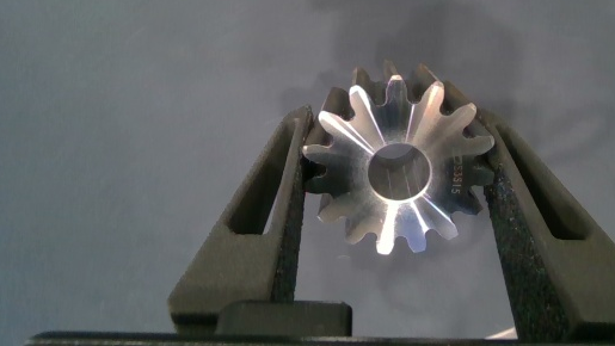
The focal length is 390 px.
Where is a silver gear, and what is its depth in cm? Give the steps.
Location: (422, 164)
Edges: (318, 184), (493, 141)
Size in the image = √((493 - 318)² + (184 - 141)²) = 180 px
Real size ≈ 4.7 cm
Depth = focal length × real size / size in the image = 390 × 4.7 / 180 = 10.2 cm
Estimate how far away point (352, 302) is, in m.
0.241
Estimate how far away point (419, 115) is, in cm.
9.8
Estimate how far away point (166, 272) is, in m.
0.233
